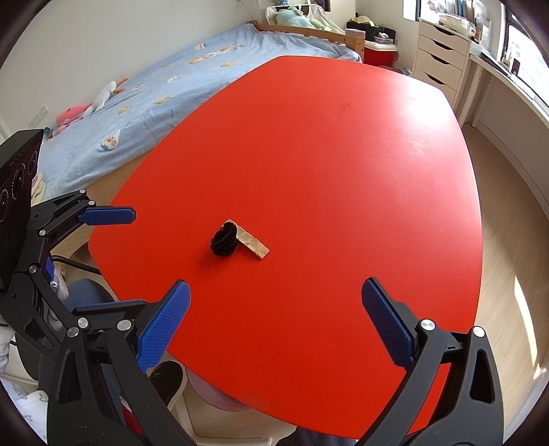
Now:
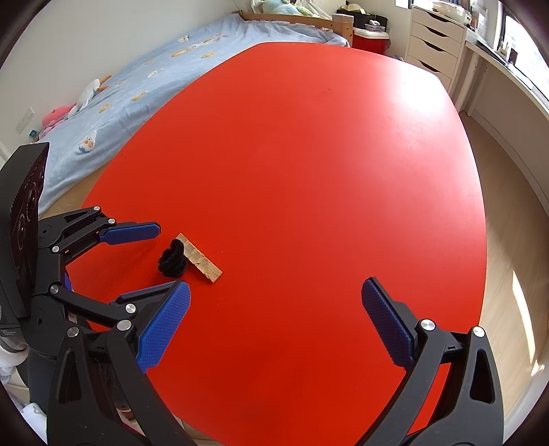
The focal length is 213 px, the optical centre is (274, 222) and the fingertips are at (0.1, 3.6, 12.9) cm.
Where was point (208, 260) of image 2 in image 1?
[257, 240]
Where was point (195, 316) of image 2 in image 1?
[244, 288]
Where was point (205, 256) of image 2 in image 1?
[254, 237]
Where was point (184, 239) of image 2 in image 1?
[234, 223]
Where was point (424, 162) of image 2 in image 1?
[429, 168]
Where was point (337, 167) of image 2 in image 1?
[357, 170]
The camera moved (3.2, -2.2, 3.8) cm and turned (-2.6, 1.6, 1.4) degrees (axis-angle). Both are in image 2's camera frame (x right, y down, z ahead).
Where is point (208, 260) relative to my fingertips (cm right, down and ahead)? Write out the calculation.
Match in image 1: (257, 240)
Lens distortion: too large to triangulate
Depth ≈ 16.6 cm
Right of the camera ≈ -5.4 cm
Down from the camera ≈ 3.1 cm
Offset = (right, down, depth) - fingertips = (-5.4, 3.1, 16.6) - (0.1, 3.6, 12.9) = (-5.5, -0.5, 3.7) cm
Would closing now pinch that exact spot? no
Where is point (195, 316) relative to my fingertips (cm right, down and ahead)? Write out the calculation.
Match in image 1: (244, 288)
Lens distortion: too large to triangulate
Depth ≈ 14.9 cm
Right of the camera ≈ -6.3 cm
Down from the camera ≈ 7.5 cm
Offset = (right, down, depth) - fingertips = (-6.3, 7.5, 14.9) - (0.1, 3.6, 12.9) = (-6.4, 3.9, 2.0) cm
Would closing now pinch that exact spot? no
